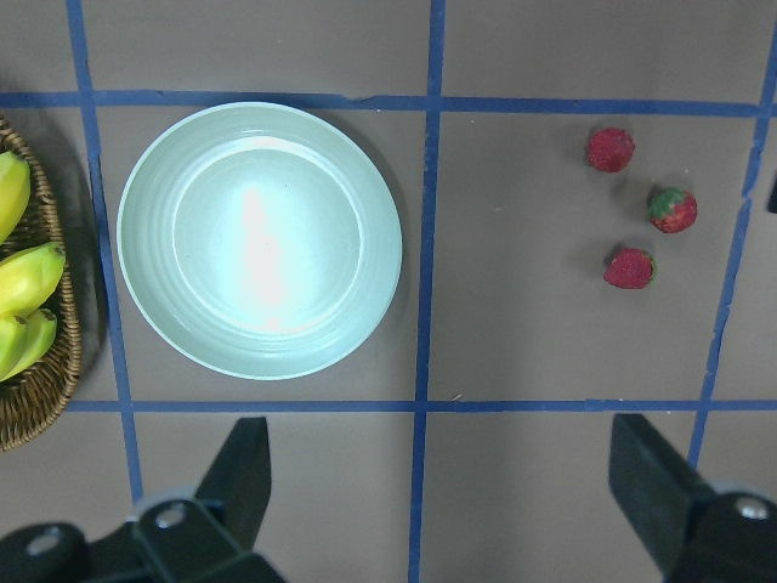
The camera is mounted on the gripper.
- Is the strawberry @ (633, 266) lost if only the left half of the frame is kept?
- Yes
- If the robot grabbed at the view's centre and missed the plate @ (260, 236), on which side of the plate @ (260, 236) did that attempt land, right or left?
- Right
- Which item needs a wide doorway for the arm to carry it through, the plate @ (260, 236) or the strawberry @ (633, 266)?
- The plate
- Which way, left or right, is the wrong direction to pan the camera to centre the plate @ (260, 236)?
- Right
